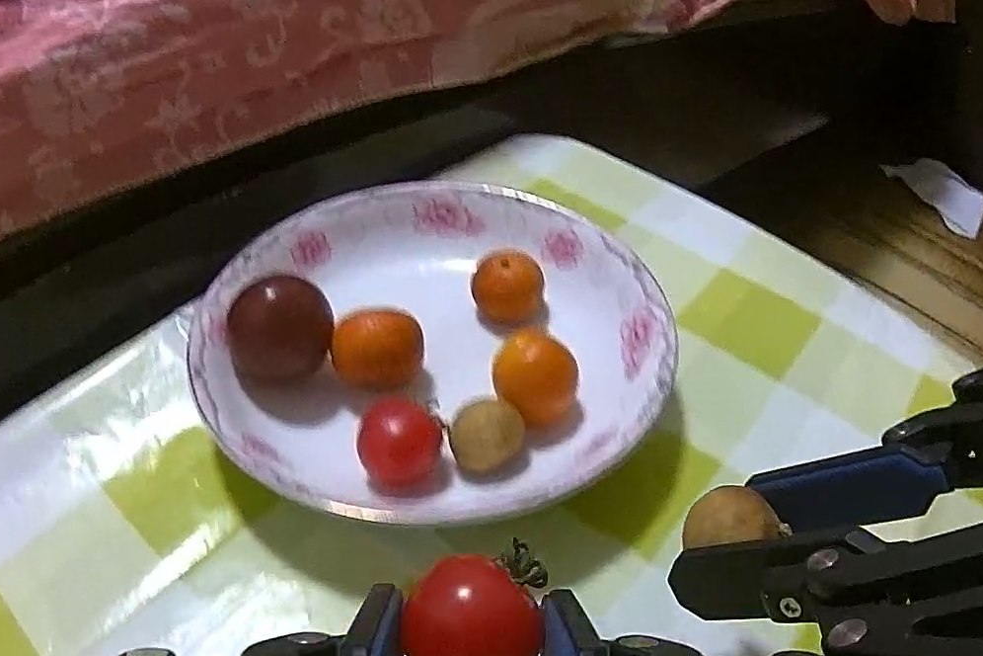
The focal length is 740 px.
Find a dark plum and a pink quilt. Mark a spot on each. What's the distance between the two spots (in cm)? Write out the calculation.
Dark plum: pixel (279, 328), depth ~ 26.1 cm
Pink quilt: pixel (72, 5), depth ~ 23.6 cm
Difference in the image plane ~ 17.0 cm
Depth difference = 26.1 - 23.6 = 2.5 cm
Total distance = sqrt(difference in the image plane**2 + depth difference**2) = sqrt(17.0**2 + 2.5**2) = 17.2 cm
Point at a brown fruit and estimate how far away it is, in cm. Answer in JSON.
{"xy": [728, 521], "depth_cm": 17.2}
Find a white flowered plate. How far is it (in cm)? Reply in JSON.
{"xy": [595, 282], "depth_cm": 30.8}
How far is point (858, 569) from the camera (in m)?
0.12
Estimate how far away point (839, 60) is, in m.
0.75
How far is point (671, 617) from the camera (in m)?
0.23
